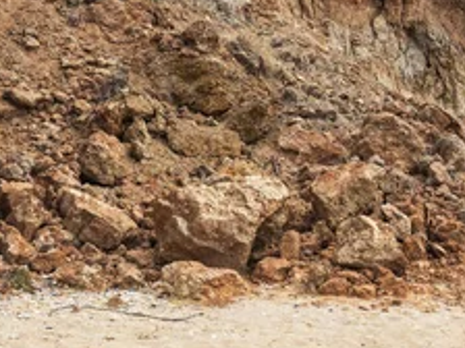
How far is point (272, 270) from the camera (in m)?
7.81
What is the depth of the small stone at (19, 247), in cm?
750.0
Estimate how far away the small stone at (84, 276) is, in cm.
725.6
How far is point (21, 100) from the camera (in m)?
9.27
